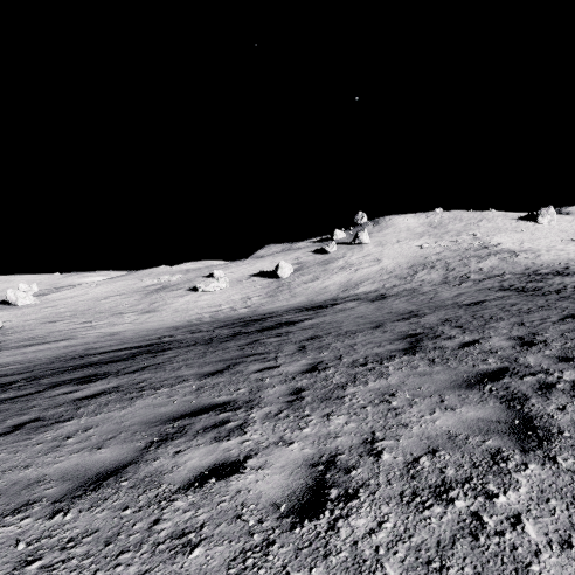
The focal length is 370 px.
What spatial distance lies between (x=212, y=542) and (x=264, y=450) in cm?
129

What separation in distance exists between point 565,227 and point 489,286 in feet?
177

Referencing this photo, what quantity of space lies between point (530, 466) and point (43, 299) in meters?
57.5

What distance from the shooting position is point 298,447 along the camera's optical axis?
3765mm

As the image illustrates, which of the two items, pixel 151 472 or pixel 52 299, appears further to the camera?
pixel 52 299

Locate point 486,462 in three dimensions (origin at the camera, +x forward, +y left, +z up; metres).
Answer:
(3.00, -1.70, -1.49)

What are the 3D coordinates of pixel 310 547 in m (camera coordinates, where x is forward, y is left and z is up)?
(2.35, -0.15, -1.69)

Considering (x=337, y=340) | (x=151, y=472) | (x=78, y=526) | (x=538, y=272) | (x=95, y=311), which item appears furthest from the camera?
(x=95, y=311)

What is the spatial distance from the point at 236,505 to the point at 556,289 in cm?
1764

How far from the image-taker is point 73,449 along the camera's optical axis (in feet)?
14.9

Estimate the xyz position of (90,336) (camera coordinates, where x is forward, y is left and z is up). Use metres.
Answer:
(28.85, 14.51, -3.72)

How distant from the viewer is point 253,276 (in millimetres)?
51214

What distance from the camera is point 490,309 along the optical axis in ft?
40.0

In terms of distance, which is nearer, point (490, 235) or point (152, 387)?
point (152, 387)

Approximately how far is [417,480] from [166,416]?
3.63 m

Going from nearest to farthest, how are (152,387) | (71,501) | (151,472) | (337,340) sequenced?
(71,501) < (151,472) < (152,387) < (337,340)

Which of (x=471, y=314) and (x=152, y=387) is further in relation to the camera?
(x=471, y=314)

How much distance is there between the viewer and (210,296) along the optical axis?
43573mm

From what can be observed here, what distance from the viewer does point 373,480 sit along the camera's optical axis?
299 cm

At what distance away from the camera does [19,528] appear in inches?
117

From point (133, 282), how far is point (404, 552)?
2289 inches

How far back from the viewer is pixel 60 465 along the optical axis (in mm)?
4107

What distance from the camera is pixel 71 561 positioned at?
8.36ft
